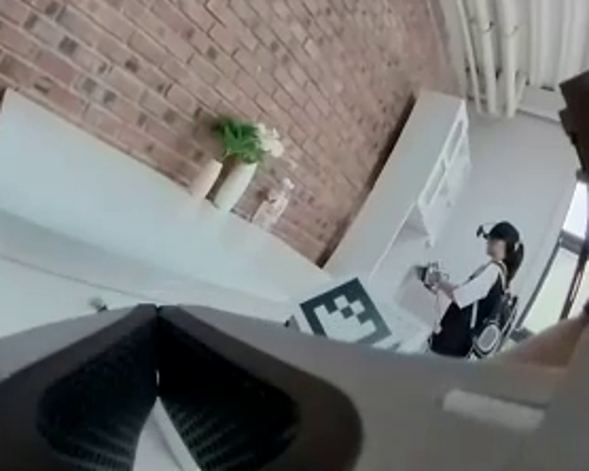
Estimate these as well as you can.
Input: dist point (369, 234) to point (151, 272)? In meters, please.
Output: 1.70
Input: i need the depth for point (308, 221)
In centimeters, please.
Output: 178
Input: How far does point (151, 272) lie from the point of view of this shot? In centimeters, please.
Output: 38
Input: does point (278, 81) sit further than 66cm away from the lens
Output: yep
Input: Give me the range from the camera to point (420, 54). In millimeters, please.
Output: 1957
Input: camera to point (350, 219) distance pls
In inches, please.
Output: 85
